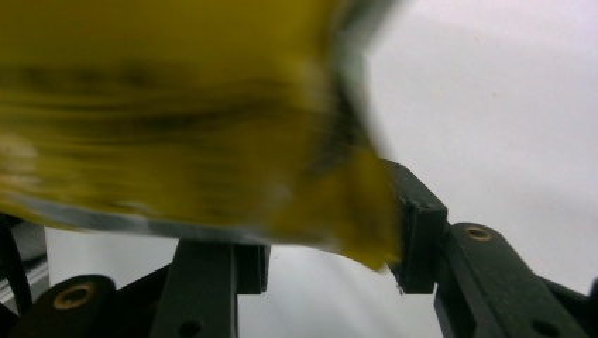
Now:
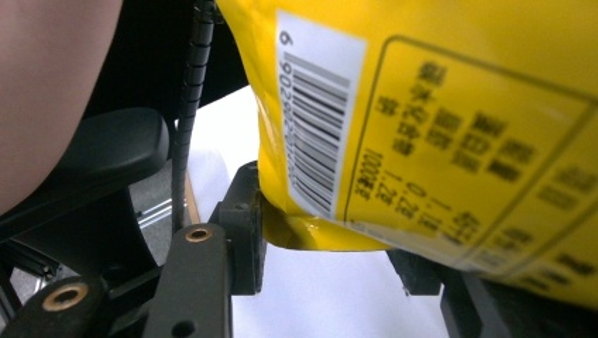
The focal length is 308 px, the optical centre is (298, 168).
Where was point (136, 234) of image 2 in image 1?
out of view
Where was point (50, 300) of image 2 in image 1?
on the gripper
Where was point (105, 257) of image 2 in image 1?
out of view
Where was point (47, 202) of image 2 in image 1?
out of view
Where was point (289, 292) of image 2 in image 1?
hidden
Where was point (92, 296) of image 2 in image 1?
on the gripper
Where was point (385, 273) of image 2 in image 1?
hidden
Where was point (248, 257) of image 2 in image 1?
on the gripper
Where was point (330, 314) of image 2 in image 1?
hidden
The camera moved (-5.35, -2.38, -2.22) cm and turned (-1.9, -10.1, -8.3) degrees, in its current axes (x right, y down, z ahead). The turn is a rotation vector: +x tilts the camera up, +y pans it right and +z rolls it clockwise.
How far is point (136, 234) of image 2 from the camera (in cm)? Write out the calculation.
Same point in image 1: out of view, so can't triangulate
Depth by eye ≈ 30.1 cm
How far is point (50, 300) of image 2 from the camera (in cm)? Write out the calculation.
Same point in image 1: it moves with the camera, so can't triangulate
Depth by eye ≈ 5.6 cm
